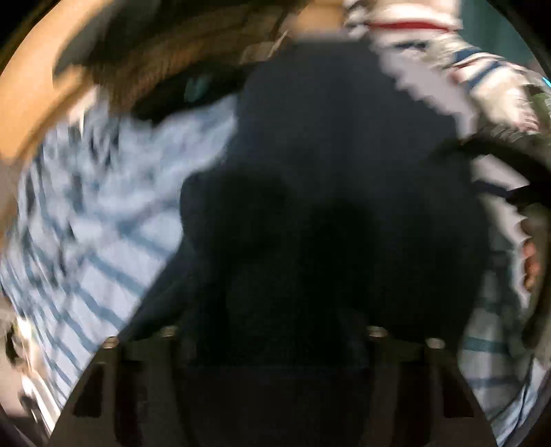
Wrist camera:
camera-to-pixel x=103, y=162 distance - 8.1 in.
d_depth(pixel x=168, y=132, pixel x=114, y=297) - 2.4 in.
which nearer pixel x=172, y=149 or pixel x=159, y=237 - Pixel x=159, y=237.
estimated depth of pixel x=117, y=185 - 7.2 in.
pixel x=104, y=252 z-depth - 6.6 in.
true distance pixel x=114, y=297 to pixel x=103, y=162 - 7.2 in.
